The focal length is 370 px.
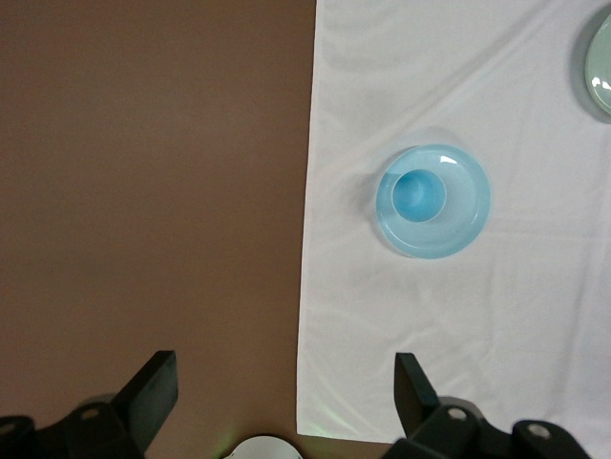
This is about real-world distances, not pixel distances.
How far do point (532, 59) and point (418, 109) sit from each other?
0.604 feet

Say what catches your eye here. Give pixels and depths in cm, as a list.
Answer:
- cup (418,194): 59.5 cm

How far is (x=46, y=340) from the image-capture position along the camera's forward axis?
66.2 centimetres

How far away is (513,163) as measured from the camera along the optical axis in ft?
1.936

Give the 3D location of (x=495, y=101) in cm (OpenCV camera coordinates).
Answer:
(29.2, -20.5, 57.3)

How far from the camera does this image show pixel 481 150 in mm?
587

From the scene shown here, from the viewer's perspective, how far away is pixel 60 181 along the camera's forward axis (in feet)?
1.992

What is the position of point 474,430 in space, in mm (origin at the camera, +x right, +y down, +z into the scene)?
(44, 52, 97)

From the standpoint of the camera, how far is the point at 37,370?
2.210 ft

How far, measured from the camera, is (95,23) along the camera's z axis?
0.561 metres

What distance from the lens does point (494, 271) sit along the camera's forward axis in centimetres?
62.3

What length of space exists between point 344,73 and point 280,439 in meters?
0.650

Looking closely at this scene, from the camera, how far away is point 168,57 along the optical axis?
0.569 meters

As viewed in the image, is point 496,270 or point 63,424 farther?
point 496,270

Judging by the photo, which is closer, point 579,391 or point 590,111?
point 590,111

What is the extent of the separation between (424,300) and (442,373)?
14.4cm

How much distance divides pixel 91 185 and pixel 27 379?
0.390 metres

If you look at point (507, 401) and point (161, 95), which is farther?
point (507, 401)
